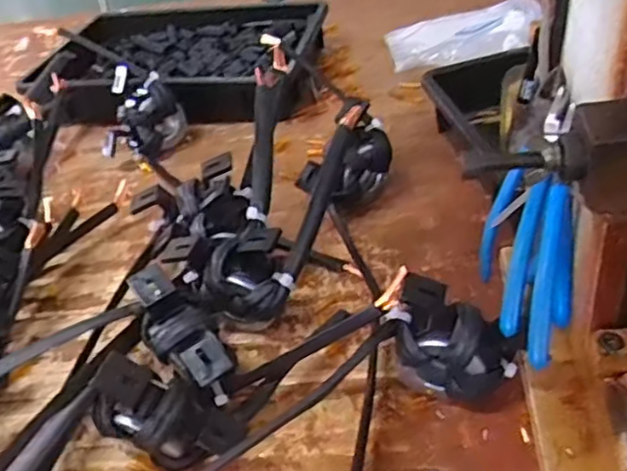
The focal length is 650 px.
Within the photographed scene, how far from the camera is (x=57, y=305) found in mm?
601

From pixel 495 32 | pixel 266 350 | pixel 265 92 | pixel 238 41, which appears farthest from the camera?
pixel 238 41

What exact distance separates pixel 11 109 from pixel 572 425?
2.294 ft

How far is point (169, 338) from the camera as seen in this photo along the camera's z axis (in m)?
0.46

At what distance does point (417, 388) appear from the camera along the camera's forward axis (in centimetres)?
45.5

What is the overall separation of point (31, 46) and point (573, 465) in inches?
42.12

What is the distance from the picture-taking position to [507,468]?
40.4 cm

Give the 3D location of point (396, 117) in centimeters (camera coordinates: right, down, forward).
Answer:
(10.2, -14.4, 79.4)

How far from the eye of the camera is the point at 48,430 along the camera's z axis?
1.325 ft

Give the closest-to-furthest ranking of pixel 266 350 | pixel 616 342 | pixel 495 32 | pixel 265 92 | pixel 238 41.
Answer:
pixel 616 342
pixel 266 350
pixel 265 92
pixel 495 32
pixel 238 41

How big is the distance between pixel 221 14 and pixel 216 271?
23.87 inches

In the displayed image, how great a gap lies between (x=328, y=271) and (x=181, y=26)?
1.931ft

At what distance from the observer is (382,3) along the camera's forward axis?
1.05 m

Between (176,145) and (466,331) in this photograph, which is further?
(176,145)

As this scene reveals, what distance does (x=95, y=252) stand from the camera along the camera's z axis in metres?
0.66

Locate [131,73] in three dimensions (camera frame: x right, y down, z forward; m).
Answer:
(-0.209, -0.186, 0.768)

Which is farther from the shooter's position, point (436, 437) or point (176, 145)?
point (176, 145)

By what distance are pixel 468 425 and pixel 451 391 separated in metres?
0.03

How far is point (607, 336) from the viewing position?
0.37 metres

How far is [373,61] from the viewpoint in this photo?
913mm

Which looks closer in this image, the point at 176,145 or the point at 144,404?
the point at 144,404

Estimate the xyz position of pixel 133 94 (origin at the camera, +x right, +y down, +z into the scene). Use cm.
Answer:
(-20.6, -16.1, 76.3)

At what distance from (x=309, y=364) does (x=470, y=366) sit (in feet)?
0.44
